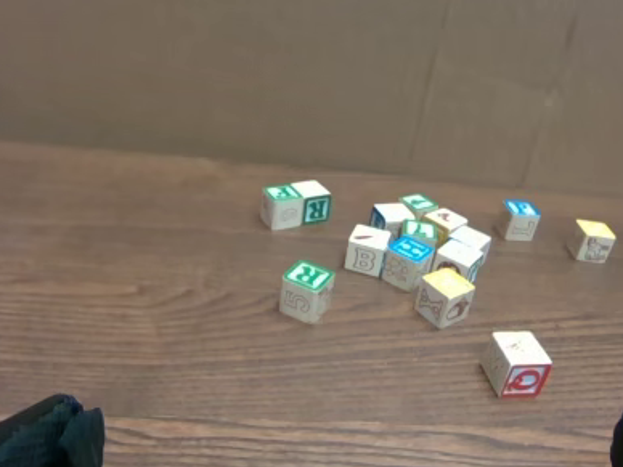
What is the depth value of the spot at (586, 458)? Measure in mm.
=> 295 millimetres
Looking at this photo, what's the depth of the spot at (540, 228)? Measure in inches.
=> 22 inches
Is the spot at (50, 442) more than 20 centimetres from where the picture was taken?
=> No
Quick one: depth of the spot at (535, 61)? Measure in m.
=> 0.57 metres
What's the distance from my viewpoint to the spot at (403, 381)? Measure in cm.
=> 34 centimetres
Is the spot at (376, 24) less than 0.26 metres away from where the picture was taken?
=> No
